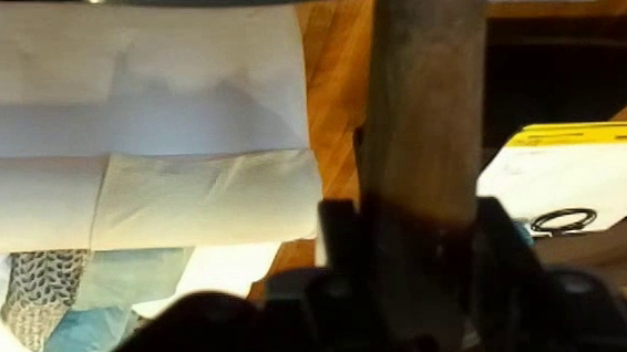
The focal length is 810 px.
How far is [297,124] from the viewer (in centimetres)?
167.9

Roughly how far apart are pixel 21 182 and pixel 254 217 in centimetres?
45.4

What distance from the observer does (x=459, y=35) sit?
159 millimetres

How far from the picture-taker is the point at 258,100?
1697mm

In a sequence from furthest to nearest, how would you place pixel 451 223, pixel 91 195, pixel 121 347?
pixel 91 195 → pixel 451 223 → pixel 121 347

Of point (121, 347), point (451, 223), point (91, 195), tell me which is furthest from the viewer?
point (91, 195)

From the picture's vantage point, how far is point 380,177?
0.162 m

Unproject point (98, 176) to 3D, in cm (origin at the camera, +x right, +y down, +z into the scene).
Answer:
(-41.8, 0.1, 155.4)

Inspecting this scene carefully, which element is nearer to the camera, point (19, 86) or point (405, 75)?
point (405, 75)

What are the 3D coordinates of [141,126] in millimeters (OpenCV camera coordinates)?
(-352, -101, 1634)

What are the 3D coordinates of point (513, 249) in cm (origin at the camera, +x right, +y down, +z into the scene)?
(3.5, 1.3, 14.5)

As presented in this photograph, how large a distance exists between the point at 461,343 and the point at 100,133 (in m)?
1.528

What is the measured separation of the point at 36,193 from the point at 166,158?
0.257 metres

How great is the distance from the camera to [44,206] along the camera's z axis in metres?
1.535

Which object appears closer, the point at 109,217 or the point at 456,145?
the point at 456,145

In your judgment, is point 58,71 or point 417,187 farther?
point 58,71

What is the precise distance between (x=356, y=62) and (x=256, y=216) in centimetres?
102.4

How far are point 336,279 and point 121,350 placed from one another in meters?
0.037

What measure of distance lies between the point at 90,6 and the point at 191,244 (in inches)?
23.06

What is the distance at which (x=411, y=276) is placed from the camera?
0.527ft

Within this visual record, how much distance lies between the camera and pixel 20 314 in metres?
1.756

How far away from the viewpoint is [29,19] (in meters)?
1.737

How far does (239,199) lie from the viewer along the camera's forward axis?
1604 millimetres
